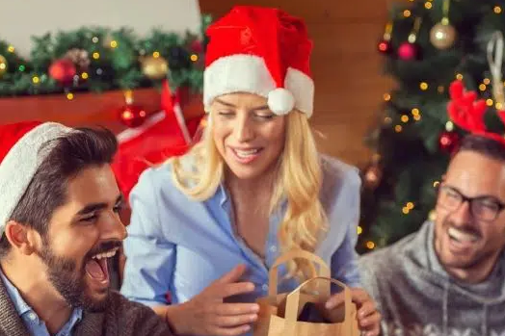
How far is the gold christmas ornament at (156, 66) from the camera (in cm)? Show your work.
Opposite edges: (140, 66), (168, 66)
Actual size ≈ 8.0 cm
Size in the image = 168 - 140 = 28 px
Focal length ≈ 1100 px
Distance from the camera = focal length × actual size / size in the image = 1100 × 8.0 / 28 = 314.3 cm
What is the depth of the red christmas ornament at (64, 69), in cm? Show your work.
Opposite edges: (48, 71), (76, 71)
Actual size ≈ 8.0 cm
Size in the image = 76 - 48 = 28 px
Distance from the camera = focal length × actual size / size in the image = 1100 × 8.0 / 28 = 314.3 cm
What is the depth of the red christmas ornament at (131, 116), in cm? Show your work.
Opposite edges: (119, 114), (147, 114)
Actual size ≈ 8.2 cm
Size in the image = 147 - 119 = 28 px
Distance from the camera = focal length × actual size / size in the image = 1100 × 8.2 / 28 = 322.1 cm
